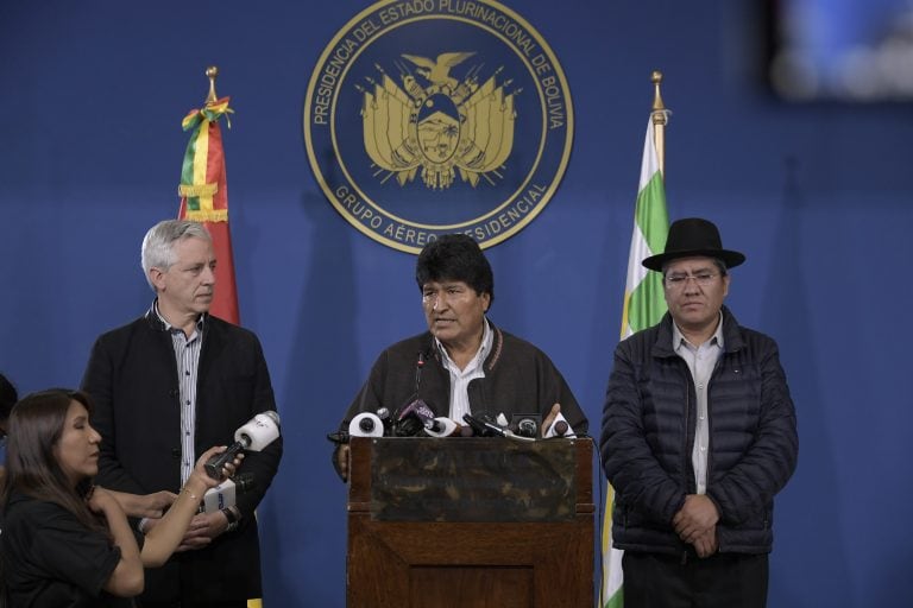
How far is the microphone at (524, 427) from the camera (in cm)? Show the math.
Edges: (509, 424), (541, 424)
Real size across the line of sight ≈ 6.2 cm
Apparent size = 541 − 509 = 32 px
Focal length ≈ 2330 px
Distance = focal length × real size / apparent size = 2330 × 6.2 / 32 = 451.4 cm
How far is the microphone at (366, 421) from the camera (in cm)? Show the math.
Edges: (348, 425), (384, 425)
Real size across the line of sight ≈ 7.0 cm
Apparent size = 384 − 348 = 36 px
Distance = focal length × real size / apparent size = 2330 × 7.0 / 36 = 453.1 cm
